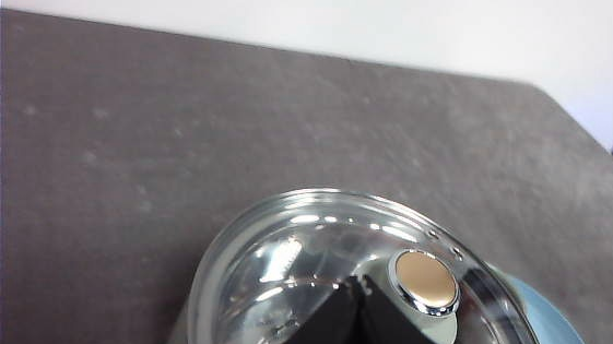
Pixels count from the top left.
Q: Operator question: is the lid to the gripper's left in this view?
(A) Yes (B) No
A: A
